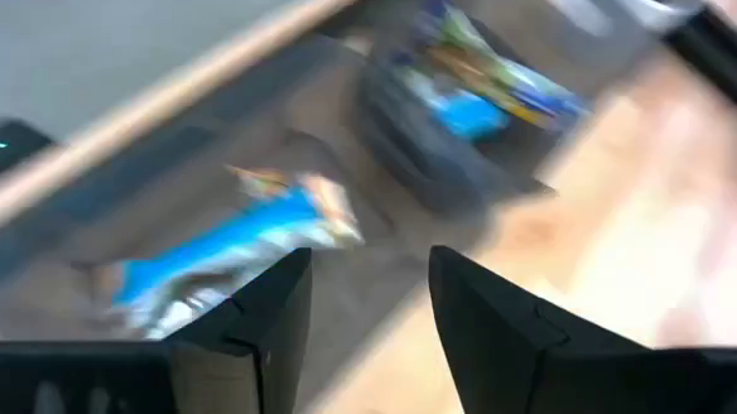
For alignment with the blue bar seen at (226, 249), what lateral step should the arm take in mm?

left by 64 mm

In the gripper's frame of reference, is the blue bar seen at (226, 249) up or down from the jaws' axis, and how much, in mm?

down by 37 mm

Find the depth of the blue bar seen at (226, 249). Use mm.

200 mm

